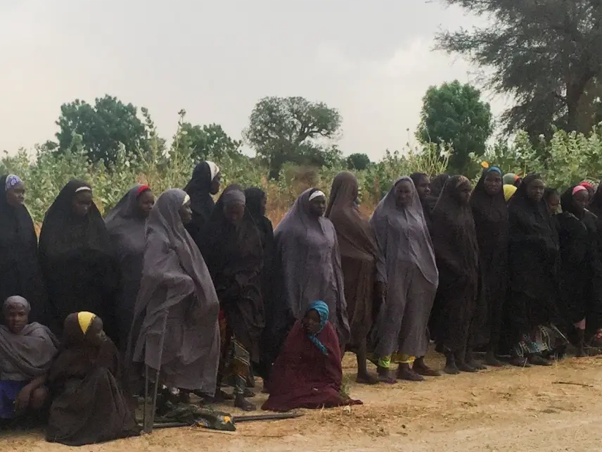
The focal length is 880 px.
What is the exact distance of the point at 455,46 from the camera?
24.3 meters

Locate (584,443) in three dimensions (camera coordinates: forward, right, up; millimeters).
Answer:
(5174, 1695, -1304)

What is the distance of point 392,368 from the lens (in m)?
7.90

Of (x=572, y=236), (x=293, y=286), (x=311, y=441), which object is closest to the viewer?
(x=311, y=441)

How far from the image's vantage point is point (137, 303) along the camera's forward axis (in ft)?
19.3

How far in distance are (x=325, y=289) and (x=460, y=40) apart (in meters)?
18.9

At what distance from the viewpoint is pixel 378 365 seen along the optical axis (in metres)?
7.35

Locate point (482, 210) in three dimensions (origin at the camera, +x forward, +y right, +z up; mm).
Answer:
(7763, 1620, 141)

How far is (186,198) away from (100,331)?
3.51ft

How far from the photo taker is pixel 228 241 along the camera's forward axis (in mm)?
6431

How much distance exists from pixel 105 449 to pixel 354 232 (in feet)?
9.22

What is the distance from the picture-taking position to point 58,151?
19.7m

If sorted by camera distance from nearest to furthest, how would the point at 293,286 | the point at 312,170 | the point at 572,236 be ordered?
the point at 293,286
the point at 572,236
the point at 312,170

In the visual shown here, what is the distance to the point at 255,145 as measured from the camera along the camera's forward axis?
31081 millimetres

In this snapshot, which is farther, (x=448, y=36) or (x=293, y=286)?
(x=448, y=36)

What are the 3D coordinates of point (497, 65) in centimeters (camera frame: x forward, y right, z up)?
(2389, 539, 438)

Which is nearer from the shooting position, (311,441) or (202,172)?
(311,441)

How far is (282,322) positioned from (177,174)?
22.8 ft

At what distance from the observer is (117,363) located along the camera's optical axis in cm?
565

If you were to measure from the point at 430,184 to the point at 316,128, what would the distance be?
926 inches

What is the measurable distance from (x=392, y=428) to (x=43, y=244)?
265 centimetres

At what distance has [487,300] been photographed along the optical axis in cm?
775
